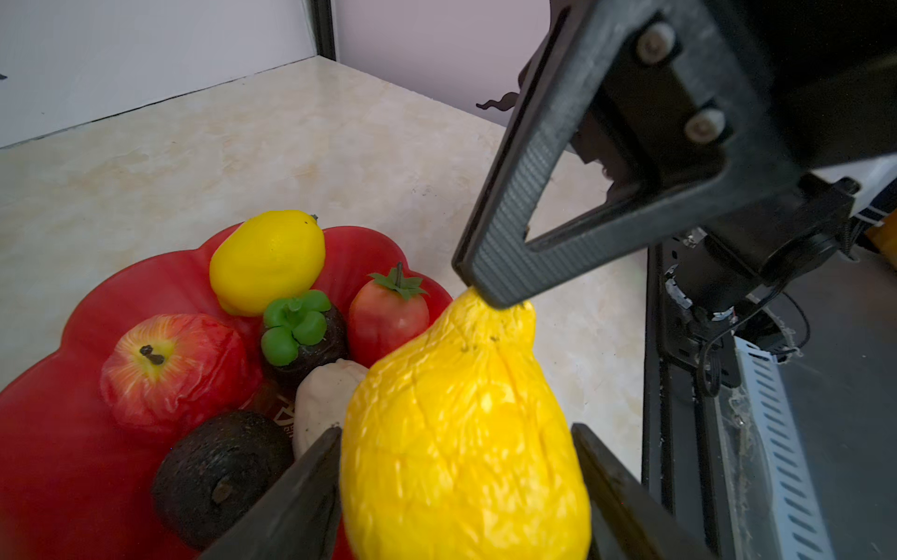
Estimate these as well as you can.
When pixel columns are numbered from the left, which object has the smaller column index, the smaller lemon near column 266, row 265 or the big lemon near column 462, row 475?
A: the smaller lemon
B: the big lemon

A

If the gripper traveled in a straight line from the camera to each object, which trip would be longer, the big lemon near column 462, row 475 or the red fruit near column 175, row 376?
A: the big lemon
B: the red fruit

B

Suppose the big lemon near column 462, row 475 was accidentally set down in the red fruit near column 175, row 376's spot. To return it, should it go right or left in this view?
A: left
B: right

B

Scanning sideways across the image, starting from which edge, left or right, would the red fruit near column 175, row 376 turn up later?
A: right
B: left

A

